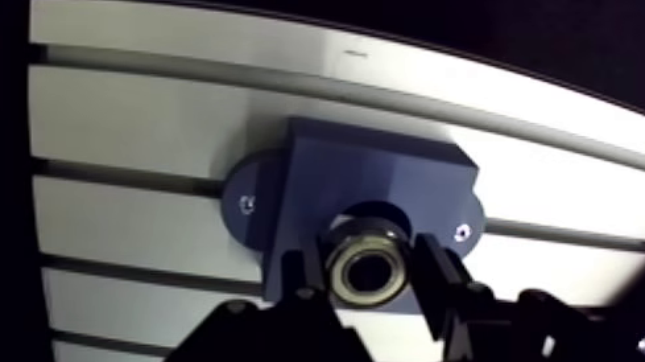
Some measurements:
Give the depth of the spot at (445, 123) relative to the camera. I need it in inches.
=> 8.4 inches.
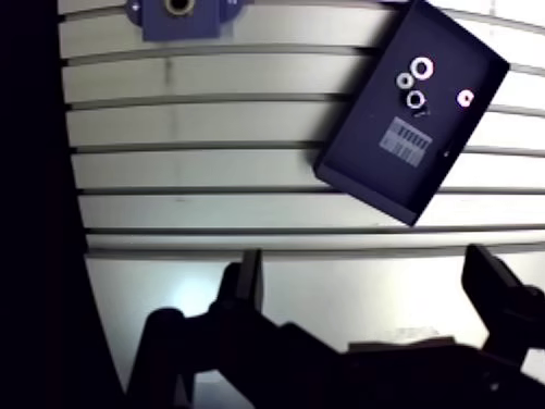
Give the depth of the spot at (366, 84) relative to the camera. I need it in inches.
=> 14.9 inches.
